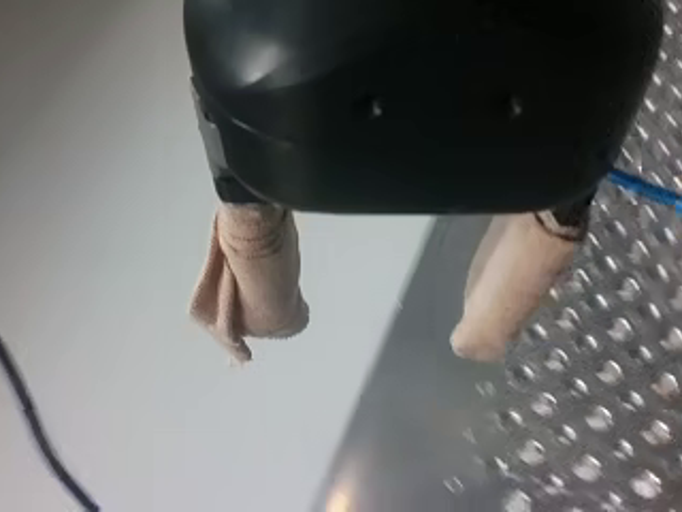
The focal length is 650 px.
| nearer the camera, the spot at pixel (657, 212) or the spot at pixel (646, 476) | the spot at pixel (646, 476) |
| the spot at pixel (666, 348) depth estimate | 9.9 in |
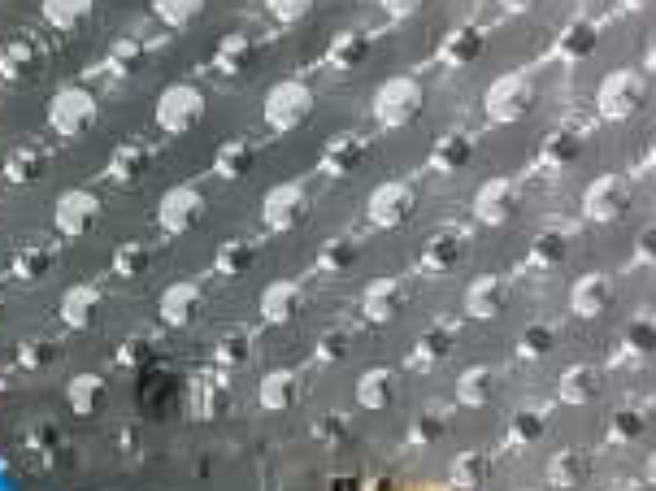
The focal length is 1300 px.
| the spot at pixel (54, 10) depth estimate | 9.2 in |
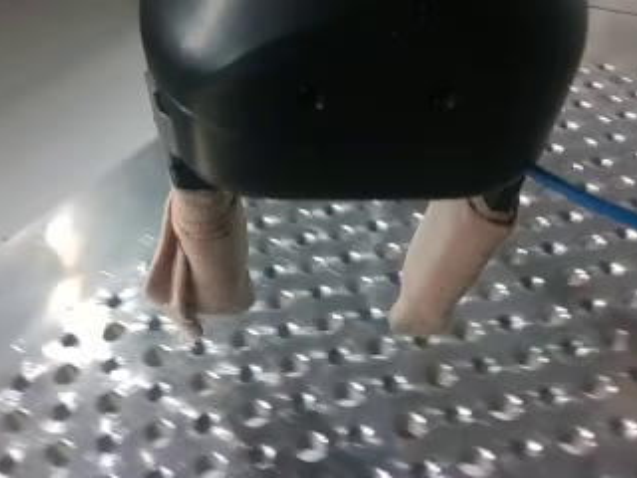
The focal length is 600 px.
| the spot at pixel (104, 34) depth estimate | 78.2 in |
